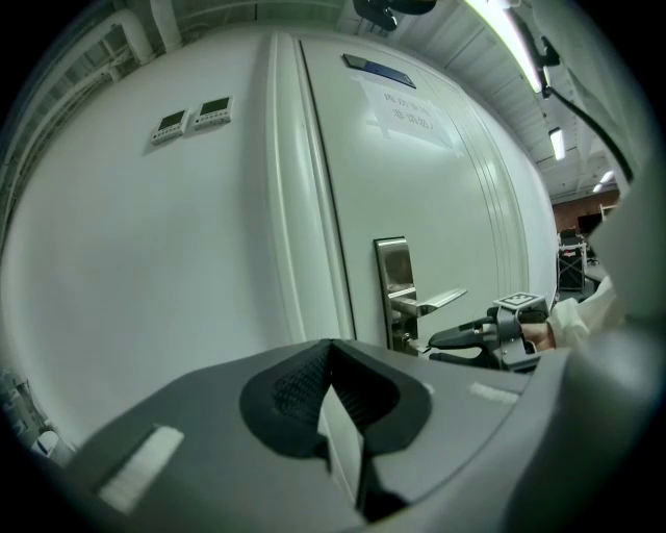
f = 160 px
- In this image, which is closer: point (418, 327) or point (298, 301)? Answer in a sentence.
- In this photo, of point (418, 327) and point (298, 301), the one closer to the camera is point (298, 301).
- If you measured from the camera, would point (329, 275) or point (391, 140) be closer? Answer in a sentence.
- In the depth comparison of point (329, 275) and point (391, 140), the closer one is point (329, 275).
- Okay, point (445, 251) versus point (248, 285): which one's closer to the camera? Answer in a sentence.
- Looking at point (445, 251) and point (248, 285), what sits nearer the lens is point (248, 285).
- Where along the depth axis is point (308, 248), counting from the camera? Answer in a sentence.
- The camera's distance to point (308, 248) comes out to 231mm.
